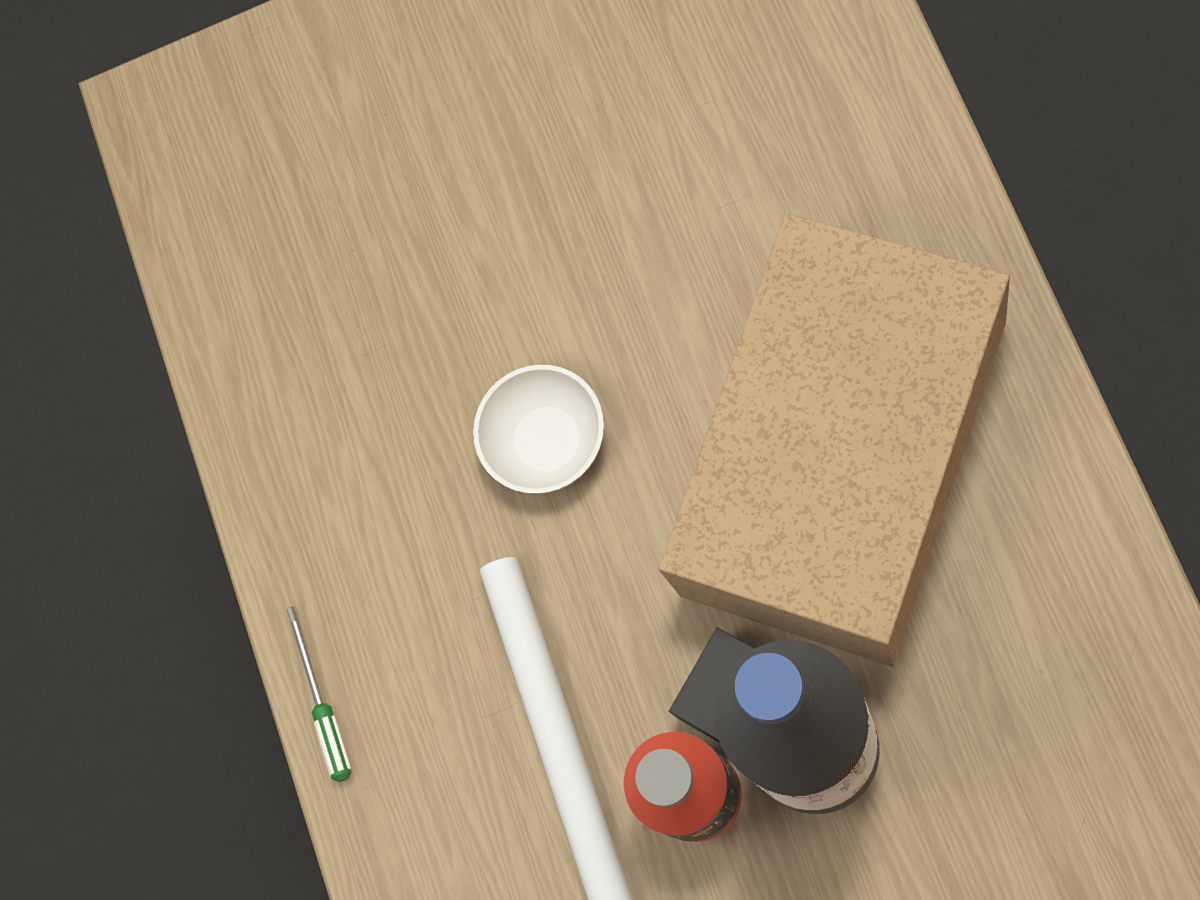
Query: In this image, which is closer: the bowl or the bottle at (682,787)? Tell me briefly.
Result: The bottle, it seems.
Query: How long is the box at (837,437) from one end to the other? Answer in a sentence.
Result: It comes to about 23.4cm.
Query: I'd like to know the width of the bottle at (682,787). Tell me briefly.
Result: Something like 5.5cm.
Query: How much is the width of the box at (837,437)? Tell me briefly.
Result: About 14.3cm.
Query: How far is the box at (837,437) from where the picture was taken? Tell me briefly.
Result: Close to 108.1cm.
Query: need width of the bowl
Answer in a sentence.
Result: It measures about 8.1cm.
